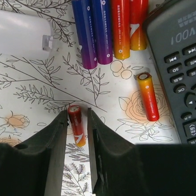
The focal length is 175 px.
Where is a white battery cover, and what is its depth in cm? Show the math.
Pixel: (1, 29)
Opposite edges: (0, 53), (8, 11)
Size in the image = √((8 − 0)² + (53 − 11)²) = 43 px
Physical size ≈ 2.8 cm
Distance from the camera = focal length × physical size ÷ size in the image = 175 × 2.8 ÷ 43 = 11.4 cm
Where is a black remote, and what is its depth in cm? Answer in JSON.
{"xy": [189, 62], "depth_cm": 9.5}
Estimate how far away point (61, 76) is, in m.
0.130
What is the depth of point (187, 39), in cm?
8.9
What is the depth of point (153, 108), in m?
0.134
